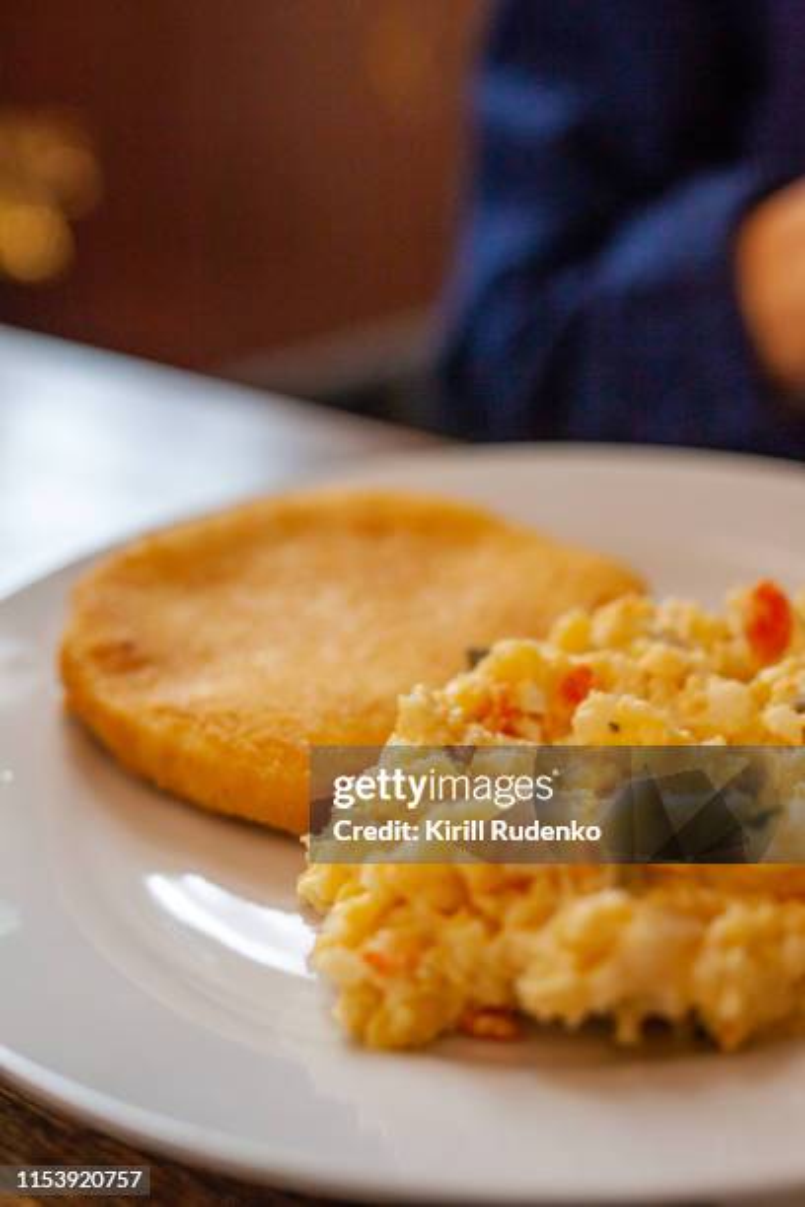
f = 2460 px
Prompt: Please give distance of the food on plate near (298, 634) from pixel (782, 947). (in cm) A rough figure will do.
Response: 14

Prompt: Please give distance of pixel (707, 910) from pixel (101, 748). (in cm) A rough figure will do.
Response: 13

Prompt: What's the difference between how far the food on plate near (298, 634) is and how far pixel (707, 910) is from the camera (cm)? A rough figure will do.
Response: 11

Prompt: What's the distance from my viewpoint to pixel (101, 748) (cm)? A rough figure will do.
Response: 43

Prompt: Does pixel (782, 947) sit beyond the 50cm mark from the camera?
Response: nope

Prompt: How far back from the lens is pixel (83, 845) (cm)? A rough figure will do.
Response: 40

